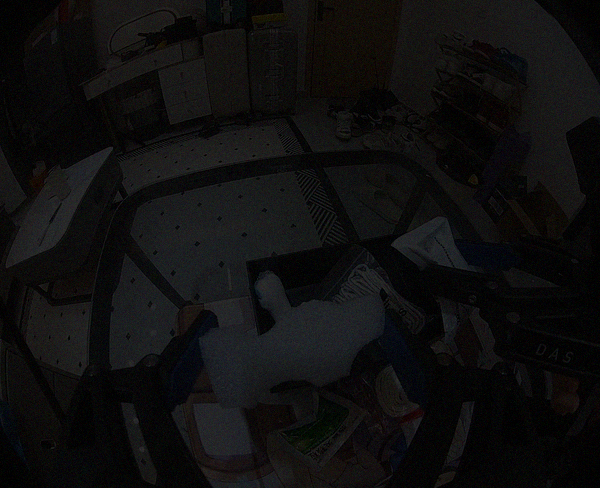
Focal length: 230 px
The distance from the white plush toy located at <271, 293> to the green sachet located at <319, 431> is 14 centimeters.
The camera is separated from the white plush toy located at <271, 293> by 20 centimeters.
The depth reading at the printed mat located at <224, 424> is 18 centimeters.
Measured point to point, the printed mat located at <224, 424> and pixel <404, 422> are 18 centimeters apart.
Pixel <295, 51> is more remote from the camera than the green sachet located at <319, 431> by 99 centimeters.
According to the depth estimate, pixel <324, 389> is 20 centimeters from the camera.
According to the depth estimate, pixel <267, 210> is 95 centimeters from the camera.
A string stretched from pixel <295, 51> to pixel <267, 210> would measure 122 centimeters.
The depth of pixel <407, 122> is 157 centimeters.
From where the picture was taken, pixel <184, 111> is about 133 centimeters away.
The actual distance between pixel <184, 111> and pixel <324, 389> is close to 184 centimeters.
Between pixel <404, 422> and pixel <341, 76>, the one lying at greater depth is pixel <341, 76>.
